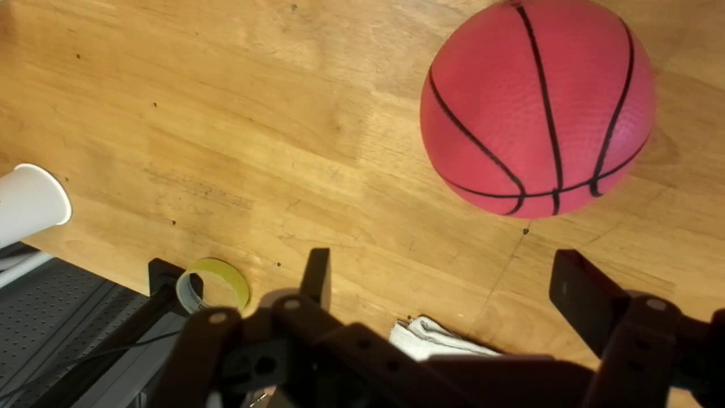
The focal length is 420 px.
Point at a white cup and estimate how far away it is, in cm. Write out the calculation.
Pixel: (34, 197)
Endpoints: (13, 170), (37, 231)
Size in the image = sqrt((37 - 13)^2 + (231 - 170)^2) = 66 px
Actual size ≈ 8.0 cm
Distance from the camera = focal length * actual size / size in the image = 420 * 8.0 / 66 = 50.9 cm
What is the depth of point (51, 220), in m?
0.537
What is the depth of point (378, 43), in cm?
33.2
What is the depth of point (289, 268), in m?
0.476
